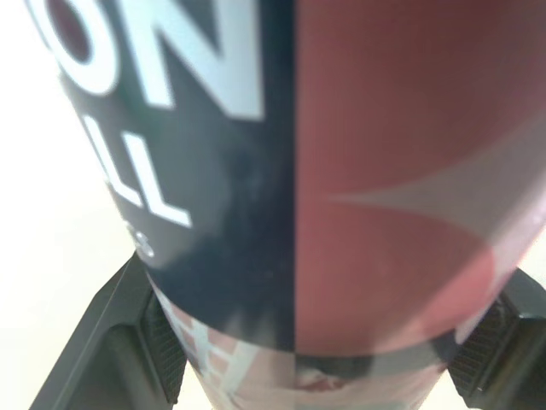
Prompt: 2.4 centimeters: is the tube @ x=341, y=171 farther than that from the camera? Answer yes or no.
Response: Yes.

Prompt: 2 centimeters: is point x=210, y=125 farther than that from the camera? Answer yes or no.
Response: Yes.

Prompt: 9 centimeters: is point x=236, y=118 farther than that from the camera? Answer yes or no.
Response: No.

Prompt: 9.1 centimeters: is point x=197, y=137 farther than that from the camera? Answer yes or no.
Response: No.

Prompt: 15 centimeters: is point x=477, y=345 farther than that from the camera? Answer yes or no.
Response: No.

